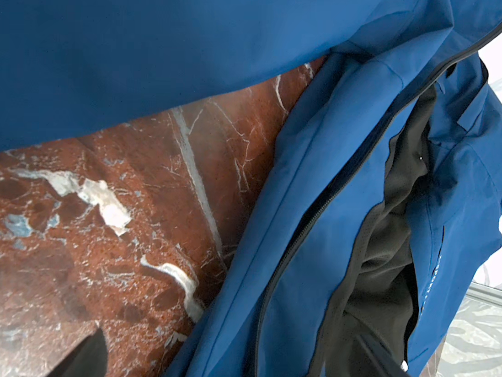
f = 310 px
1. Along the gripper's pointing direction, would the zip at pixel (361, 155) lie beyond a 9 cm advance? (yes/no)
yes
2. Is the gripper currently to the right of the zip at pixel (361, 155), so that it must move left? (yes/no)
no
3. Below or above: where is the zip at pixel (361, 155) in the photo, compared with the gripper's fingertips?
above
